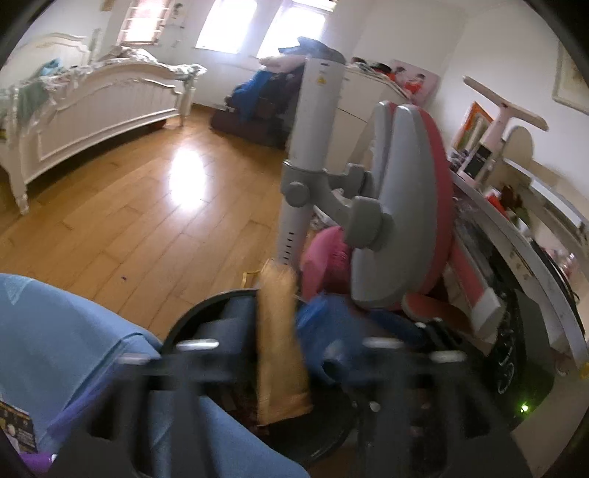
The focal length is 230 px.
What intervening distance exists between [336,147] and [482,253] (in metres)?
1.874

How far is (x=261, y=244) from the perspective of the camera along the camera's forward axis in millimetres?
1138

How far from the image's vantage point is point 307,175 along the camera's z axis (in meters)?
0.439

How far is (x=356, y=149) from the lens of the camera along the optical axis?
1746 millimetres

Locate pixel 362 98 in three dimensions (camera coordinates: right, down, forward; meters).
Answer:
(0.613, -1.228, 1.532)

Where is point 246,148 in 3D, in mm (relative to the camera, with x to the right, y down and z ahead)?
(-420, -950, 2046)

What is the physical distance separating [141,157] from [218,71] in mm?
2097

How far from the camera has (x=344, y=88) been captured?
5.304 feet

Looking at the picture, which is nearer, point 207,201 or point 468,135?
point 468,135

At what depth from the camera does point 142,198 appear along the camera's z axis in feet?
3.417

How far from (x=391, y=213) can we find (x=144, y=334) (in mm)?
397

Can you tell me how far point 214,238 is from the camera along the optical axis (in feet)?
3.420

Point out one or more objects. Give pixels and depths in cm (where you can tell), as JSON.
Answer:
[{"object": "blue cloth", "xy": [66, 338]}, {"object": "black trash bin", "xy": [191, 320], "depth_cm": 27.7}, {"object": "white bed", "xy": [92, 103]}, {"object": "gold wrapper", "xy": [279, 342]}]

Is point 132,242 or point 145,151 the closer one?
point 132,242

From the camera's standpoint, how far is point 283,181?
1.534 feet

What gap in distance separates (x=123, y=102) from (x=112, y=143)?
0.417 metres

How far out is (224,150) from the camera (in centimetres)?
184.3

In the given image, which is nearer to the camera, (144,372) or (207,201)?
(144,372)
